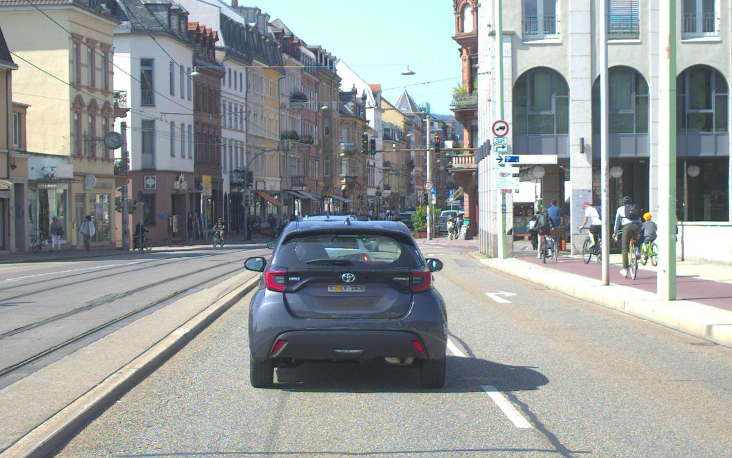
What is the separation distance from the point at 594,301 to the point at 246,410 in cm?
1854

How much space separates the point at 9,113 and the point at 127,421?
196 ft

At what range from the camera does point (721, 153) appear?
5885 cm

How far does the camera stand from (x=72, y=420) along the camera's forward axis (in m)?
11.5

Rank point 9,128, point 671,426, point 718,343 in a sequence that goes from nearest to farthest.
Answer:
point 671,426
point 718,343
point 9,128

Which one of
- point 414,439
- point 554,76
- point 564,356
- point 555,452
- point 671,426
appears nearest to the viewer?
point 555,452

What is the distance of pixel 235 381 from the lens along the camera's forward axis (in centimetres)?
1520

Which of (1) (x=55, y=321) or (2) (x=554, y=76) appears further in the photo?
(2) (x=554, y=76)

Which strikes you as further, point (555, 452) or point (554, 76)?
point (554, 76)

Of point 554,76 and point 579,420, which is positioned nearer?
point 579,420

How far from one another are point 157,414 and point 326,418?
1326mm

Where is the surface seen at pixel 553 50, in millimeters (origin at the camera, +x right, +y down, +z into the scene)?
(6723, -6377, 58859)

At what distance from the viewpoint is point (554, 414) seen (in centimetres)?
1272

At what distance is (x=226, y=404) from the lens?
13.3 m

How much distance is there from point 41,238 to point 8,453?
65.0 meters

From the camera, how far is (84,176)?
7783cm

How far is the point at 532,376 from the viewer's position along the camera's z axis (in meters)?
15.8

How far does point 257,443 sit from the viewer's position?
36.3ft

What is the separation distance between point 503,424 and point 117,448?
3024 mm

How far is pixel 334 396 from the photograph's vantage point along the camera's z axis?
13874 mm

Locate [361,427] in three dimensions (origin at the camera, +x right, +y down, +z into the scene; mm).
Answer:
(-31, 1443, 11973)

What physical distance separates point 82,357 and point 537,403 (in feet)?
18.3

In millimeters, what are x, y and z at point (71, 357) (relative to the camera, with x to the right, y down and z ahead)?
(-3087, 1328, 17051)
